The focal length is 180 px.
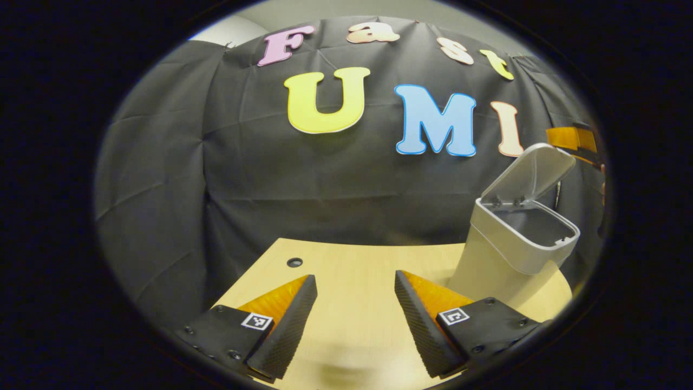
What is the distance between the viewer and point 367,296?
15.23 inches

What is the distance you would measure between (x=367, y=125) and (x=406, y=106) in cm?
16.0

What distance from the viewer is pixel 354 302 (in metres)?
0.367

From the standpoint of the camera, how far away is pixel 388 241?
0.662 metres

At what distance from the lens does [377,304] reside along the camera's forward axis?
35.5 cm

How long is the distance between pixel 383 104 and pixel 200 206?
3.338 ft

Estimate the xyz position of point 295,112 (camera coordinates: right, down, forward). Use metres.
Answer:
(-0.189, -0.353, 0.523)

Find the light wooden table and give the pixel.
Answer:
[351, 336]

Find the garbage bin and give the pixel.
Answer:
(504,265)

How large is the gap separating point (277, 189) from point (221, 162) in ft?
1.134

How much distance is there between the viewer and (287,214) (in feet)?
2.260

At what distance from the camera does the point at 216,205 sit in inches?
28.22

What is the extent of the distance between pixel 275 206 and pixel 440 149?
69.6 cm

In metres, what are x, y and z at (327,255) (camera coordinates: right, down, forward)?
(-0.074, 0.223, 0.577)

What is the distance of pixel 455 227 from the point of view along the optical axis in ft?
2.095

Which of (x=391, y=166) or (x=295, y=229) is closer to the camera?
(x=391, y=166)

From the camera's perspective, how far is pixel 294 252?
58.9 centimetres

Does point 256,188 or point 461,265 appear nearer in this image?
point 461,265

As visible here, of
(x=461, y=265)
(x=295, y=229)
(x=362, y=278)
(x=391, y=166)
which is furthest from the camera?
(x=295, y=229)
